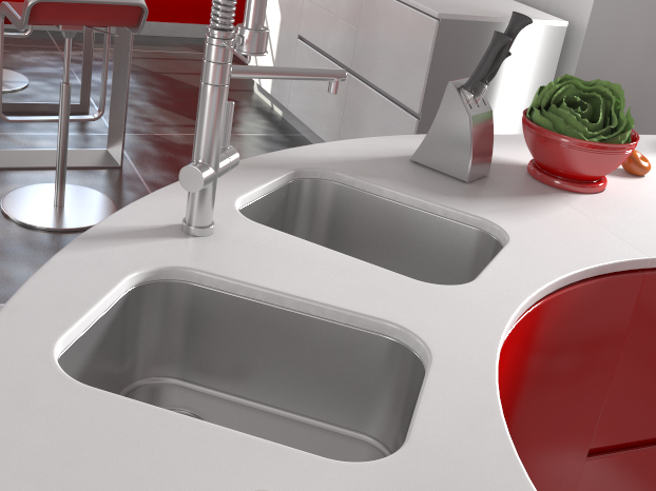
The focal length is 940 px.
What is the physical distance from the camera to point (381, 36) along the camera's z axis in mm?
3831

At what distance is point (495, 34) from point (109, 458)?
1101 mm

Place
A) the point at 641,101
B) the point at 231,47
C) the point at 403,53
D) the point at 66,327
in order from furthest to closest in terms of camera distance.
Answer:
the point at 403,53 > the point at 641,101 > the point at 231,47 > the point at 66,327

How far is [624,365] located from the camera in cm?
170

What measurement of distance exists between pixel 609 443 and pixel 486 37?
7.05 ft

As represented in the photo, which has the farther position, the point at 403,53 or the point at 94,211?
the point at 403,53

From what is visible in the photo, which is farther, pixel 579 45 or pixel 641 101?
pixel 579 45

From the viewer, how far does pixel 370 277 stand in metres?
1.36

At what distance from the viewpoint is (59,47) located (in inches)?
215

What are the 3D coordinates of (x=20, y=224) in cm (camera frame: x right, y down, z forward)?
(-109, -7, 328)

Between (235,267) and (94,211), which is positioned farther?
(94,211)

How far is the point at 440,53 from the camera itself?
353cm

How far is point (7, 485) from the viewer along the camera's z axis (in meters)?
0.86

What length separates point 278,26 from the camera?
15.7 ft

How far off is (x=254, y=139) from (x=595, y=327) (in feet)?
10.1

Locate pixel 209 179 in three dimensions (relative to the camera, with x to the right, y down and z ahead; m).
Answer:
(-0.17, -0.10, 1.34)

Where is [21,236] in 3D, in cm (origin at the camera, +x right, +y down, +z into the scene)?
(-106, -3, 321)

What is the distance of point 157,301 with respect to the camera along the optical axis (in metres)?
1.30

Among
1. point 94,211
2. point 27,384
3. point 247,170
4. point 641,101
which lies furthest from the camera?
point 94,211

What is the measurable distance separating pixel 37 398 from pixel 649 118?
8.76ft

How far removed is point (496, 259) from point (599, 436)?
485mm

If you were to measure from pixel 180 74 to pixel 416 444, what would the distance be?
4.59 metres

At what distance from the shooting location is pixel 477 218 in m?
1.64
